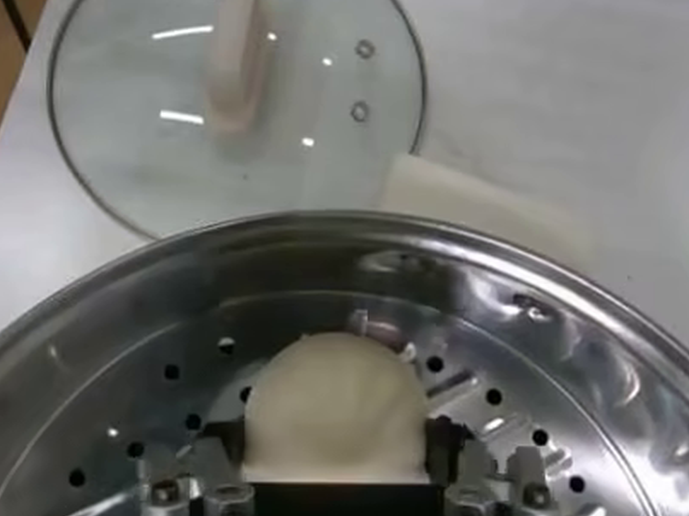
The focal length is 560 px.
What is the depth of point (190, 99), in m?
0.421
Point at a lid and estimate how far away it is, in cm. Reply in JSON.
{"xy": [180, 175], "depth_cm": 40.6}
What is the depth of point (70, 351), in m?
0.231
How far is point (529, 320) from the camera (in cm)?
24.3
